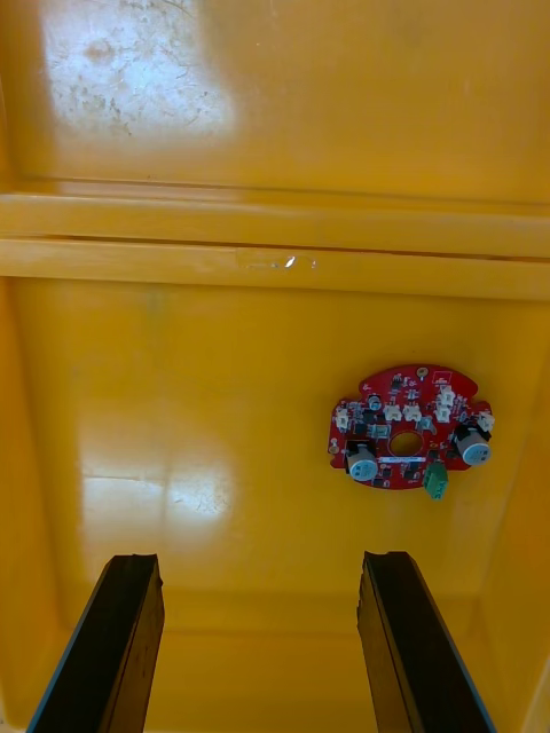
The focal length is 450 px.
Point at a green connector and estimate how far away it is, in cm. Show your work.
Pixel: (435, 479)
Opposite edges: (435, 462), (435, 498)
Apparent size = 498 - 462 = 36 px
Real size ~ 2.1 cm
Depth = focal length * real size / apparent size = 450 * 2.1 / 36 = 26.2 cm
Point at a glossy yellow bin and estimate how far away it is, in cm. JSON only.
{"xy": [189, 253], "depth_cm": 17.2}
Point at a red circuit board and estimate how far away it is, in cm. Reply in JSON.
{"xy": [367, 416], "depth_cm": 25.4}
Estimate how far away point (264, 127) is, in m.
0.21
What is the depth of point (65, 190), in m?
0.22
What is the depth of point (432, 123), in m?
0.21
